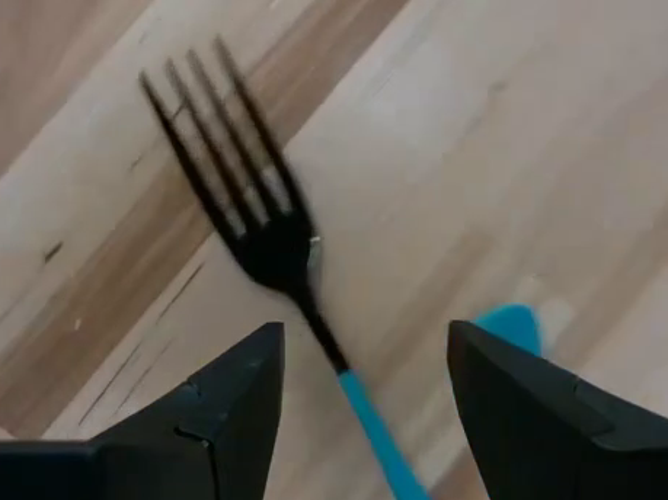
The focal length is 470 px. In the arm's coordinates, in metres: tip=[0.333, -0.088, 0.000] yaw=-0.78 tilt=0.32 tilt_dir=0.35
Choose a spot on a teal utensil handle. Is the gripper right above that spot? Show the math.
Teal utensil handle: pixel (414, 499)
Spot straight below the gripper: (360, 334)
Offset right in the image ~ 0.015 m
Offset up in the image ~ -0.047 m
Image right, in the arm's axes = (cos(yaw), sin(yaw)) = (cos(-0.78), sin(-0.78)) = (0.711, -0.703)
Image up, in the arm's axes = (-sin(yaw), cos(yaw)) = (0.703, 0.711)
Move = offset right * image right + offset up * image up = 0.015 * (0.711, -0.703) + (-0.047) * (0.703, 0.711) = (-0.022, -0.044) m
New position = tip + move = (0.333, -0.088) + (-0.022, -0.044) = (0.311, -0.132) m
Length of the move = sqrt((-0.022)**2 + (-0.044)**2) = 0.049 m
Lined up (within 0.02 m)? 0.049 >= 0.02, so no
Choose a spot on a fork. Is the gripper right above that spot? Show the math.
Fork: pixel (277, 239)
Spot straight below the gripper: (360, 334)
Offset right in the image ~ -0.021 m
Offset up in the image ~ 0.024 m
Image right, in the arm's axes = (cos(yaw), sin(yaw)) = (cos(-0.78), sin(-0.78)) = (0.711, -0.703)
Image up, in the arm's axes = (-sin(yaw), cos(yaw)) = (0.703, 0.711)
Move = offset right * image right + offset up * image up = -0.021 * (0.711, -0.703) + 0.024 * (0.703, 0.711) = (0.002, 0.032) m
New position = tip + move = (0.333, -0.088) + (0.002, 0.032) = (0.335, -0.056) m
Length of the move = sqrt(0.002**2 + 0.032**2) = 0.032 m
Lined up (within 0.02 m)? 0.032 >= 0.02, so no
